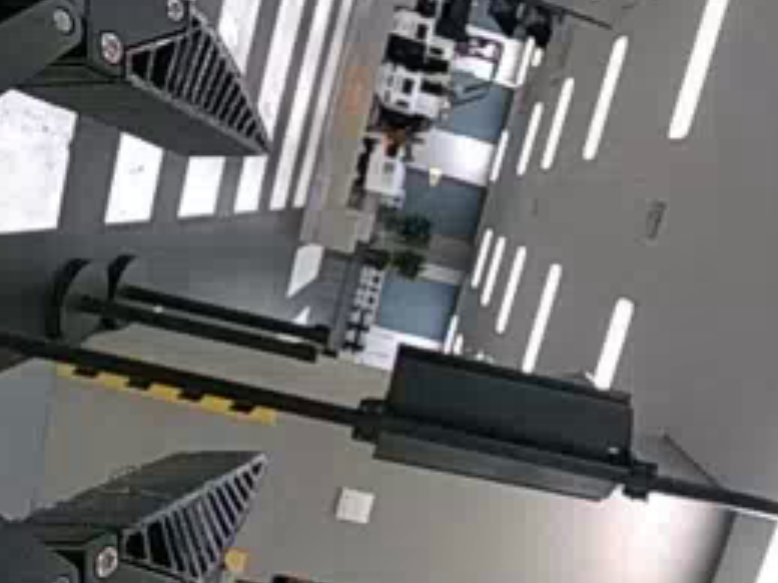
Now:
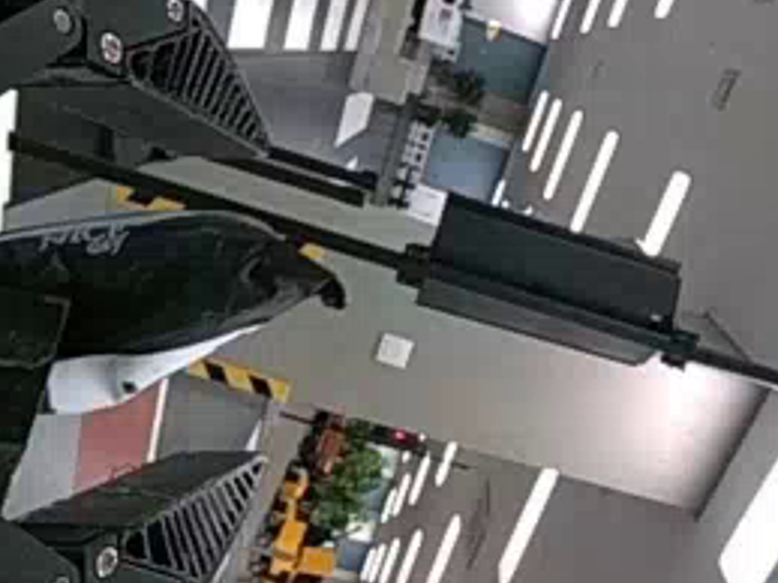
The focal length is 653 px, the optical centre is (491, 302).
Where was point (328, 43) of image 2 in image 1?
[277, 202]
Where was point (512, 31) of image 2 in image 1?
[453, 177]
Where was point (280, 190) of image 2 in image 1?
[231, 352]
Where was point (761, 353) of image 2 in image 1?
[722, 475]
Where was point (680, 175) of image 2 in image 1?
[624, 302]
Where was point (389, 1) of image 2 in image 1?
[334, 159]
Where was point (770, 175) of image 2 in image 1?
[706, 298]
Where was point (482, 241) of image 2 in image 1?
[435, 391]
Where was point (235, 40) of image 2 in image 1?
[186, 209]
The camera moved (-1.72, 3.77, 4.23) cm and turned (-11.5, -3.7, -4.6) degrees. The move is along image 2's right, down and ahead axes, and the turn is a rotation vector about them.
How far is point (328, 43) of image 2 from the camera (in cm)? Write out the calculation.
In image 1: (277, 202)
Lens distortion: small
Without the rotation = (277, 202) rotated by (11.5, 3.7, 4.6) degrees = (327, 49)
Disparity in y = 49 - 43 = 6 px, too small to triangulate
Estimated depth ~ 465.5 cm
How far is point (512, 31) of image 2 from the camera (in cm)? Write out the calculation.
In image 1: (453, 177)
Lens distortion: small
Without the rotation = (453, 177) rotated by (11.5, 3.7, 4.6) degrees = (511, 33)
Disparity in y = 33 - 31 = 2 px, too small to triangulate
Estimated depth ~ 947.3 cm
